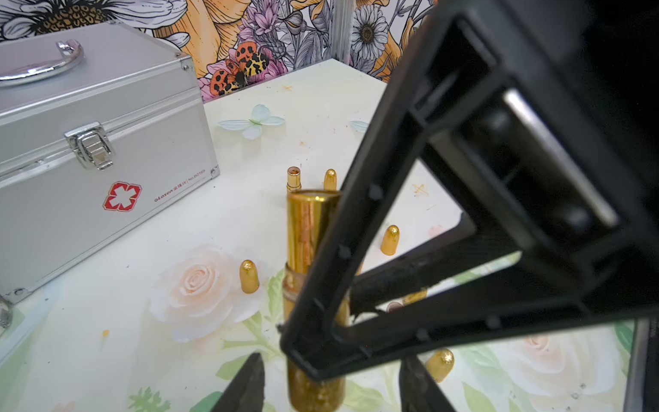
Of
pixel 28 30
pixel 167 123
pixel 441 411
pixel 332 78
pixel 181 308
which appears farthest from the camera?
pixel 332 78

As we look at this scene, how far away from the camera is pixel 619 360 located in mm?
296

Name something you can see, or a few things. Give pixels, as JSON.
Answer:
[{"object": "glittery gold cap", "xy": [317, 396]}, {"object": "gold lipstick", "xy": [308, 232]}]

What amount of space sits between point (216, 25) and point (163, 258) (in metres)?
0.443

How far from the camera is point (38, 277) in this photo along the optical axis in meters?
0.303

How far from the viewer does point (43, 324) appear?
28.9 centimetres

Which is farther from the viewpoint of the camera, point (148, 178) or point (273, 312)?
point (148, 178)

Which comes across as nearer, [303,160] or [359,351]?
[359,351]

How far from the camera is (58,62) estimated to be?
28.3cm

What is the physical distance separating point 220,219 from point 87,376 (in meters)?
0.191

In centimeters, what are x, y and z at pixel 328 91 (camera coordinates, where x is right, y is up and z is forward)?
(-0.3, 24.2, 65.2)

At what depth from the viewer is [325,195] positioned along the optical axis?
7.6 centimetres

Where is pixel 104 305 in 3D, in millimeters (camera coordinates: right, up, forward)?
(-233, -96, 305)

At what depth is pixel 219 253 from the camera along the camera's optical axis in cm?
35.5

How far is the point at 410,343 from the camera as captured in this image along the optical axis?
0.227ft

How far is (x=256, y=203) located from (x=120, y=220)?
0.159 metres

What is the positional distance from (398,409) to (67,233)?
0.366 metres

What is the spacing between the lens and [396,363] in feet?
0.923
